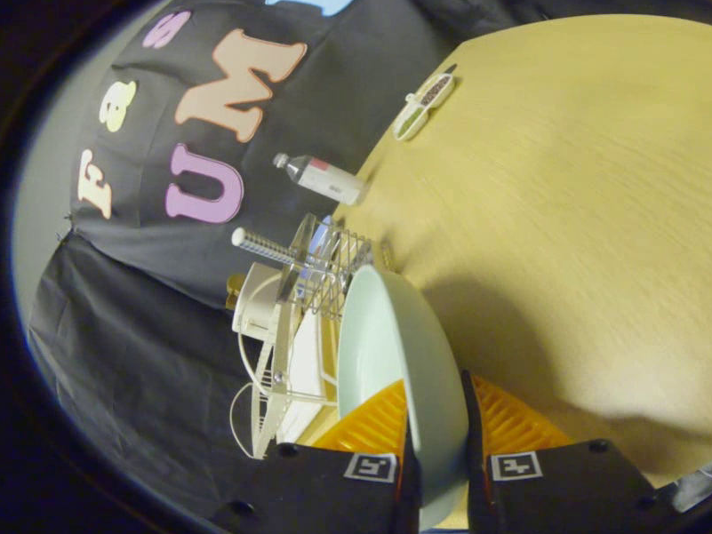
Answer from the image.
<question>Find which of the surface at (672, 345) and the surface at (330, 62) lies farther from the camera.
A) the surface at (672, 345)
B) the surface at (330, 62)</question>
<answer>B</answer>
<question>distance from camera to the surface at (268, 130)?
A) 42.2 centimeters
B) 73.7 centimeters</question>
<answer>B</answer>
<question>The surface at (237, 175) — depth?
A) 83.4 centimeters
B) 148.9 centimeters
C) 46.7 centimeters</question>
<answer>A</answer>
<question>The surface at (652, 354) — depth?
A) 14.0 centimeters
B) 9.4 centimeters
C) 20.9 centimeters
D) 6.3 centimeters</question>
<answer>D</answer>
<question>What's the distance to the surface at (657, 382) from the camera position?
A) 3.8 centimeters
B) 2.5 centimeters
C) 8.4 centimeters
D) 5.6 centimeters</question>
<answer>D</answer>
<question>The surface at (588, 188) — depth?
A) 12.0 centimeters
B) 20.6 centimeters</question>
<answer>A</answer>
<question>How far off is the surface at (657, 382) from the surface at (588, 188)?
A) 2.2 centimeters
B) 12.7 centimeters
C) 7.1 centimeters
D) 3.9 centimeters</question>
<answer>B</answer>
